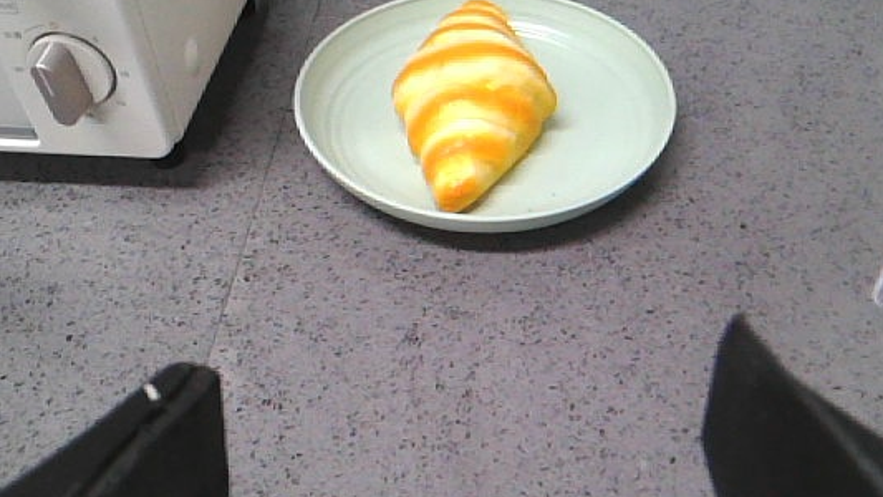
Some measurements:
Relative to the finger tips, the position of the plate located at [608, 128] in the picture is higher.
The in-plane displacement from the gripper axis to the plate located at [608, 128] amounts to 3.2 inches right and 1.9 inches down.
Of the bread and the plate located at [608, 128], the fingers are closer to the bread.
